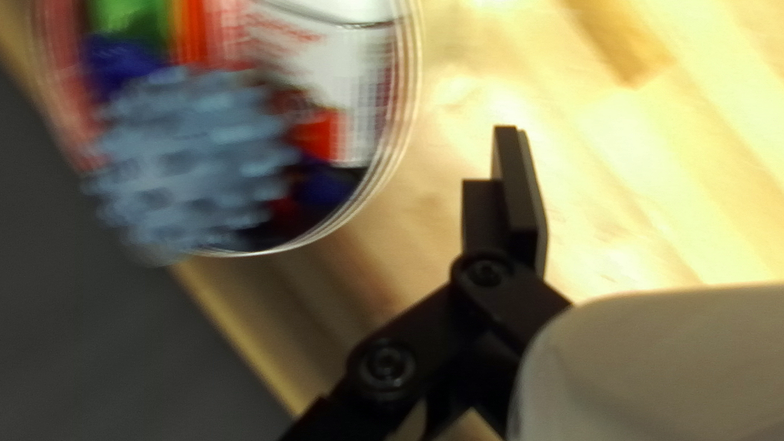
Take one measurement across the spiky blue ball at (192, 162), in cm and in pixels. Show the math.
Physical size ≈ 7.6 cm
Opposite edges: (116, 95), (261, 224)
Size in the image = √((261 - 116)² + (224 - 95)²) = 194 px
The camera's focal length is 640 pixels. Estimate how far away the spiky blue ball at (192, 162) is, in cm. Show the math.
Distance from the camera = focal length × physical size / size in the image = 640 × 7.6 / 194 = 25.1 cm
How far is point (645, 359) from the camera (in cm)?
7.1
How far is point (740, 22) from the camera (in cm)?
36.0
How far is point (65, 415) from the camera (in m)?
0.427
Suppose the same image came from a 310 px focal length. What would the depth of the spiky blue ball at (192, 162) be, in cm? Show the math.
Distance from the camera = focal length × physical size / size in the image = 310 × 7.6 / 194 = 12.1 cm
